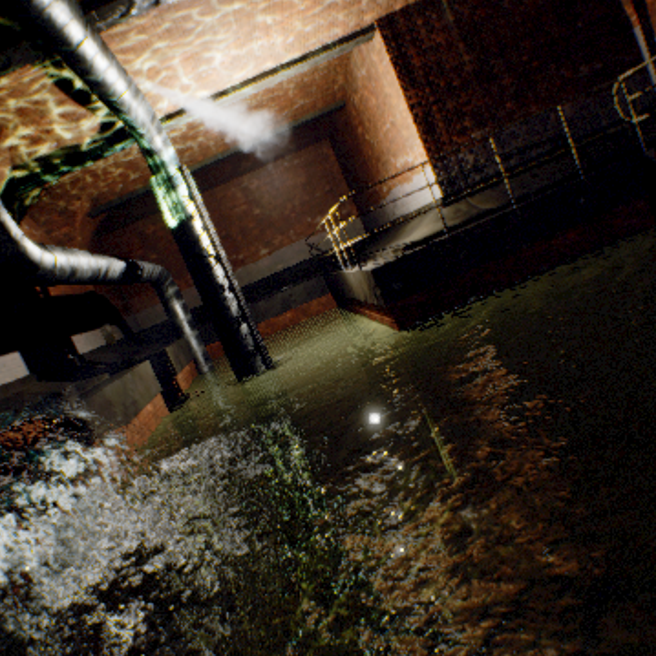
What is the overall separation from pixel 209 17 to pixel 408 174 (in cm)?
616

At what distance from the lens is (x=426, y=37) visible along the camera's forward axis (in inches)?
482

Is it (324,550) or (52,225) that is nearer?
(324,550)

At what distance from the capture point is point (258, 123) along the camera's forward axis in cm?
1628

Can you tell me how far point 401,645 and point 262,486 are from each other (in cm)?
810

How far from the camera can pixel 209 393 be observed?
16.9 meters

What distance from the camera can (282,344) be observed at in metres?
20.2

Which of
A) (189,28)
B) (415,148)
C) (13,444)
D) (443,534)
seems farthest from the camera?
(415,148)

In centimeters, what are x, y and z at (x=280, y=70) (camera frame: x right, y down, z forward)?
(-101, -523, 1209)

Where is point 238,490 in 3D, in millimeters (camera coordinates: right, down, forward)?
(-2409, 4345, 15251)

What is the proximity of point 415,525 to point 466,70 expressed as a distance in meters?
9.14

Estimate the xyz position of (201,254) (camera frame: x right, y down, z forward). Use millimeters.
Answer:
(-2641, -1494, 12022)

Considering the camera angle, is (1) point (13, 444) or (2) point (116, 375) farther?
(2) point (116, 375)

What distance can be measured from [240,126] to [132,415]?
377 inches

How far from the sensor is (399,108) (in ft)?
42.1

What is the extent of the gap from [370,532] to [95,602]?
681 cm

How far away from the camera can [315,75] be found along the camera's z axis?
591 inches

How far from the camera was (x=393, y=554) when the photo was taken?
1077 cm

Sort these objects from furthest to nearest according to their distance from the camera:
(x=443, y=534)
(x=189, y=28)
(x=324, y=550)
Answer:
(x=324, y=550) > (x=443, y=534) > (x=189, y=28)

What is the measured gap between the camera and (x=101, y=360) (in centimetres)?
1476

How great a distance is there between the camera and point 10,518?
5.34 meters

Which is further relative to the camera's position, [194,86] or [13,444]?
[194,86]

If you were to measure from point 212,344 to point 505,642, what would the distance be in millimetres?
14111
